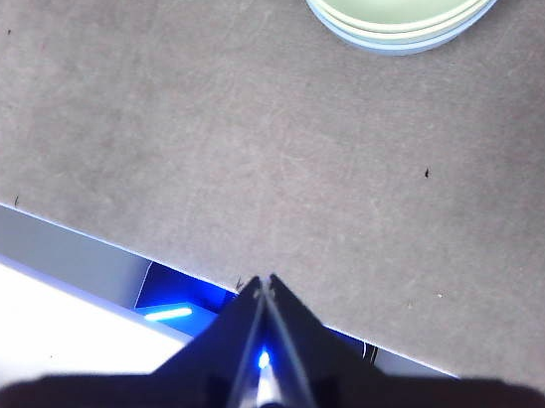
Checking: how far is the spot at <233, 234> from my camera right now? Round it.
I'd say 35 centimeters.
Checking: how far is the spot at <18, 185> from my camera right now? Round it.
I'd say 40 centimeters.
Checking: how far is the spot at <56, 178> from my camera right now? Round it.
I'd say 39 centimeters.
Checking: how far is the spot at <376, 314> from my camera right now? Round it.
I'd say 33 centimeters.
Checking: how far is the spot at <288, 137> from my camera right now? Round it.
I'd say 35 centimeters.
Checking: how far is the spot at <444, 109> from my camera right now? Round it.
I'd say 32 centimeters.
